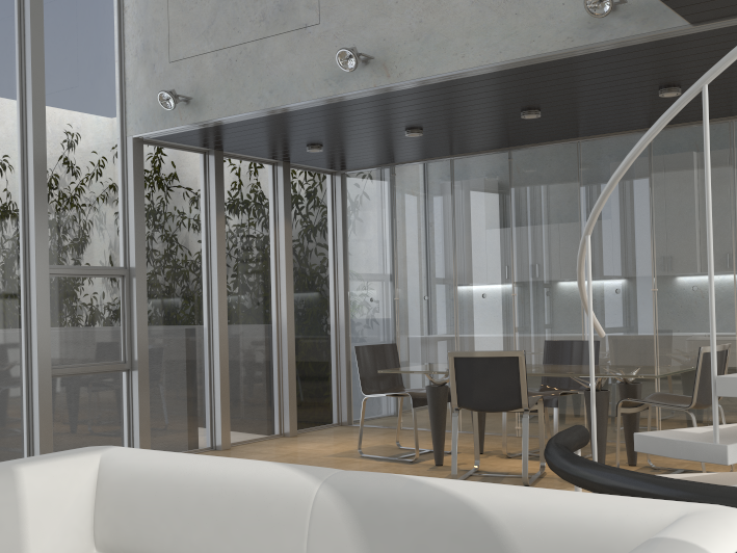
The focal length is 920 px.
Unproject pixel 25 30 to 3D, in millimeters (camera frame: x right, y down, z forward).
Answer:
(-2540, -1820, 6938)

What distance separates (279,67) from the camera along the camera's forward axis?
6662 millimetres

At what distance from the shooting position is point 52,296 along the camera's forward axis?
23.2 feet

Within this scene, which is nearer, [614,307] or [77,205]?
[77,205]

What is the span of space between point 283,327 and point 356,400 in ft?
4.11

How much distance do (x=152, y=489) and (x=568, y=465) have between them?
1447mm

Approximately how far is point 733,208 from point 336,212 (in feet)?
13.4

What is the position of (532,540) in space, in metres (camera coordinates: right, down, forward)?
(0.42, 0.68, 2.36)

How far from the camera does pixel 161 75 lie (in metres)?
7.41

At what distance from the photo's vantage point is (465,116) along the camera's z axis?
715cm

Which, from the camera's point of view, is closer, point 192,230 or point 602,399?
point 602,399

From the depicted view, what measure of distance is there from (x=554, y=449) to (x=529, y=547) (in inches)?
40.1

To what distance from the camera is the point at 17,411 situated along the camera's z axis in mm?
6788

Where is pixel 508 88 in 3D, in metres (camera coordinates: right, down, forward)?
(0.95, -1.27, 6.26)

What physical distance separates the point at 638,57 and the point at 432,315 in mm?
4094

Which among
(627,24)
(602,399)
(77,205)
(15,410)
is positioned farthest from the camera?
(77,205)

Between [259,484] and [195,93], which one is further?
[195,93]

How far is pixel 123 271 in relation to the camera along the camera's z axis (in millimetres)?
7569

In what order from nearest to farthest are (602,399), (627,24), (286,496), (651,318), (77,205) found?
(286,496) < (627,24) < (602,399) < (77,205) < (651,318)

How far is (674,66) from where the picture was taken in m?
5.75

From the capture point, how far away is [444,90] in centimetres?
628

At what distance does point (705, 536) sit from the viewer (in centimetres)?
196

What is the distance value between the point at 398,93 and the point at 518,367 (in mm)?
2034
